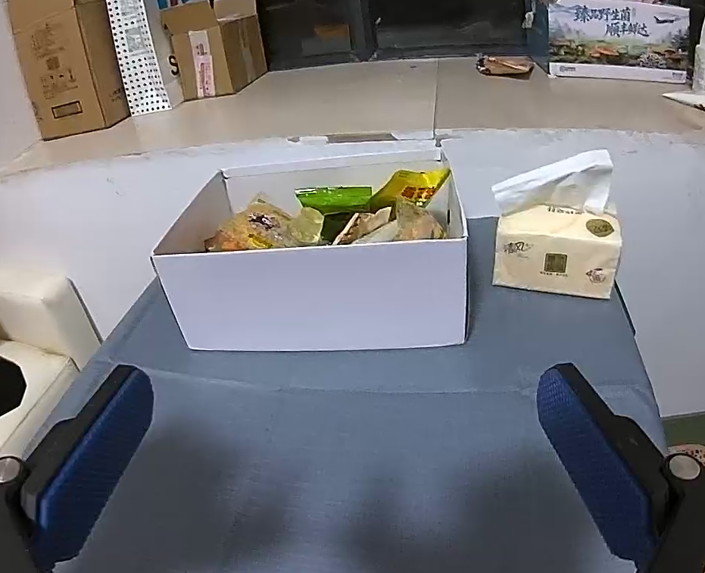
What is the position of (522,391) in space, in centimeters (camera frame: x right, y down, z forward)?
(14.7, 9.4, 38.1)

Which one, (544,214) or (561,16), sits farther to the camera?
(561,16)

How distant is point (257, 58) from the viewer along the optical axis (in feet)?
3.254

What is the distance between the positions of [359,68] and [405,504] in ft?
2.890

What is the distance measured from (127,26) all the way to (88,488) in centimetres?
98.7

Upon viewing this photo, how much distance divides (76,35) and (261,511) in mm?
922

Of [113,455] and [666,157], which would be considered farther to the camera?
[666,157]

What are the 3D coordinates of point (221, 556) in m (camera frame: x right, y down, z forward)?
(-0.093, 0.200, 0.290)

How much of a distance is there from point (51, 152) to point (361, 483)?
2.880 feet

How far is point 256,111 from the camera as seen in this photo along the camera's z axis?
74.4 cm

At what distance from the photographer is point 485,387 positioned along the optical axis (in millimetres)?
391

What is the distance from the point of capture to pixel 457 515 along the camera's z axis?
0.301 m

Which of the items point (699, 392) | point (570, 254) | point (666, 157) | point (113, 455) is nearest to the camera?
point (113, 455)

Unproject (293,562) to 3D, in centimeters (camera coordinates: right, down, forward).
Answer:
(-4.0, 19.5, 28.5)

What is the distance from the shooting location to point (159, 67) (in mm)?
828

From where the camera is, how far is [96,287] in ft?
2.870

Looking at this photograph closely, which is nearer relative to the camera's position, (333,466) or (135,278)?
(333,466)

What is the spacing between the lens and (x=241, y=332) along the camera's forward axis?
0.450 metres

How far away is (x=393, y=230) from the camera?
1.514 feet

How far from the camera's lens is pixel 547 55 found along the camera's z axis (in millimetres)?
730

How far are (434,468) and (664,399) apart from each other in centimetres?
72.7

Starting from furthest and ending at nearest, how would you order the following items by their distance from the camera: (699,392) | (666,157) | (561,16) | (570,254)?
(699,392) > (561,16) > (666,157) > (570,254)

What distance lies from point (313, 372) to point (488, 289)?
208 millimetres
